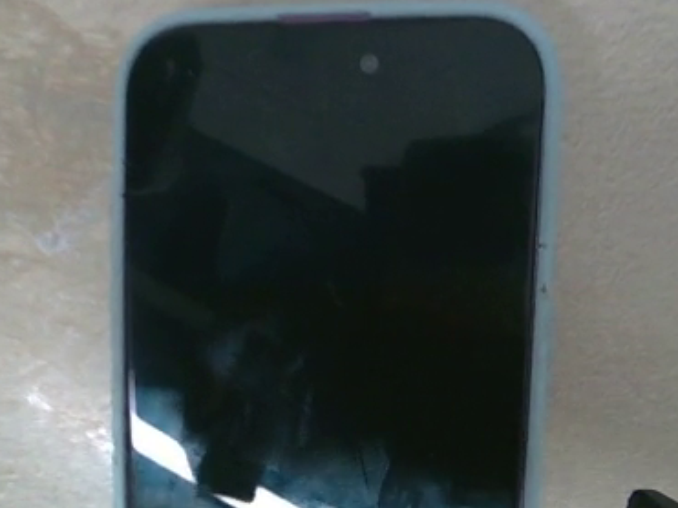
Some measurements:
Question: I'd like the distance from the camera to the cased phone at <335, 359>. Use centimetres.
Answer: about 12.6 cm

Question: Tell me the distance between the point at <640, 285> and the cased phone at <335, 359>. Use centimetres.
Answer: about 5.3 cm

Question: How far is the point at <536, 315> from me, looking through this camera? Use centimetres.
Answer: about 12.3 cm

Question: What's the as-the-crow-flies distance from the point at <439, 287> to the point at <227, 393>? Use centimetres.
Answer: about 4.2 cm

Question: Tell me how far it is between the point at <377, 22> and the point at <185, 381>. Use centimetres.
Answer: about 7.1 cm

